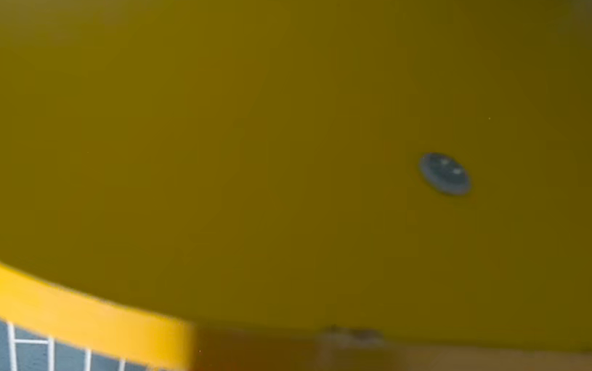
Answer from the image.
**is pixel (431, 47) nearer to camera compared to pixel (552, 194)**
no

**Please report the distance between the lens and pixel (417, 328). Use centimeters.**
6.8 cm

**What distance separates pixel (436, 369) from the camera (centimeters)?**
7.1 cm

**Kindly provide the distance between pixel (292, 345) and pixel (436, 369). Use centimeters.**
2.3 cm

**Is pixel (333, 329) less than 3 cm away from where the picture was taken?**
no

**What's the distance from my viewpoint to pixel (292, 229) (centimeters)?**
7.3 cm

